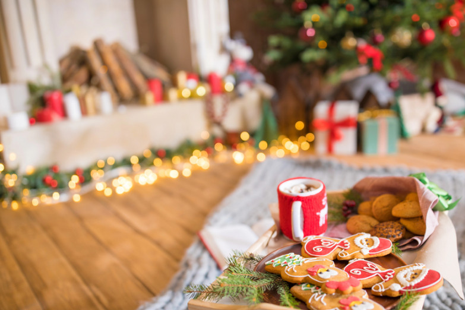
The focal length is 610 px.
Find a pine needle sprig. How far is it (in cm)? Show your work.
Position in the image: (243, 284)
Endpoints: (187, 286), (288, 285)
Size in pixels = √((288 - 187)² + (286 - 285)²) = 101 px
True size ≈ 13.2 cm
Distance from the camera = focal length × true size / size in pixels = 610 × 13.2 / 101 = 79.7 cm
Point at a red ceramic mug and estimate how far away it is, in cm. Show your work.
Position in the image: (302, 207)
Endpoints: (301, 177), (301, 239)
Size in pixels = 239 - 177 = 62 px
True size ≈ 9.6 cm
Distance from the camera = focal length × true size / size in pixels = 610 × 9.6 / 62 = 94.5 cm
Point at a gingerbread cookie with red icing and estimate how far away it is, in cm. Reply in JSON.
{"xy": [347, 307], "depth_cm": 74.3}
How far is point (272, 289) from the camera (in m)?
0.819
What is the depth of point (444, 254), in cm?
86.5
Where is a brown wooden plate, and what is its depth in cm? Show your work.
Position in the image: (339, 264)
Endpoints: (254, 269), (404, 265)
Size in pixels = √((404 - 254)² + (269 - 265)²) = 150 px
True size ≈ 21.0 cm
Distance from the camera = focal length × true size / size in pixels = 610 × 21.0 / 150 = 85.4 cm
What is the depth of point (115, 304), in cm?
119.8
